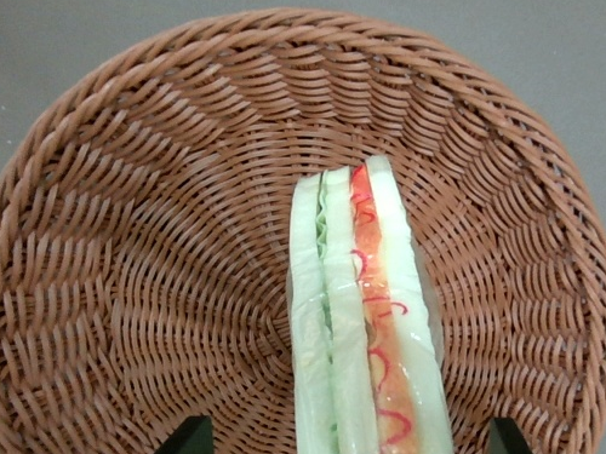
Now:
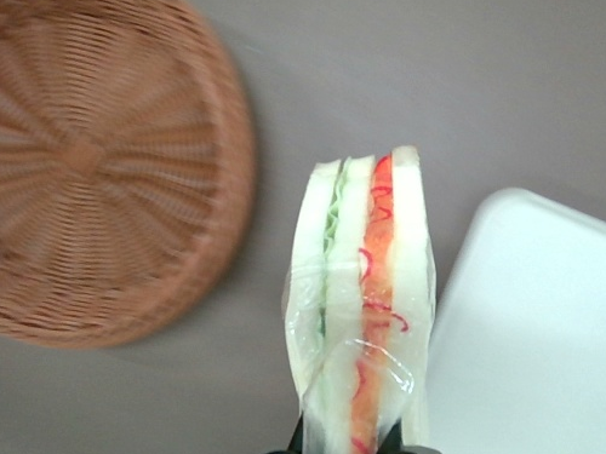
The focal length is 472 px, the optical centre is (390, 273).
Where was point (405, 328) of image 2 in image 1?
moved
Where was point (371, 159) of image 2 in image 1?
moved
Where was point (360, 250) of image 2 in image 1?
moved
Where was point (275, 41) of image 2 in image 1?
out of view
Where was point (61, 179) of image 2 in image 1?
[264, 344]
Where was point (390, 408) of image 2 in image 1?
moved
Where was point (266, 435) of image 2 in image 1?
out of view
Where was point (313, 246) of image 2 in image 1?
moved
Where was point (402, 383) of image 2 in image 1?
moved
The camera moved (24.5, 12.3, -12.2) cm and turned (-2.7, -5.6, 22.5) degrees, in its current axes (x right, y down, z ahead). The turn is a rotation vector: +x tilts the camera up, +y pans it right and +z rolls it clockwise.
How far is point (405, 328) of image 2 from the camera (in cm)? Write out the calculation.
Match in image 1: it moved, so can't triangulate
Depth: about 13.6 cm
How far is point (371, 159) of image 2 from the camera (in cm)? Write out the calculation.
Match in image 1: it moved, so can't triangulate
Depth: about 16.4 cm
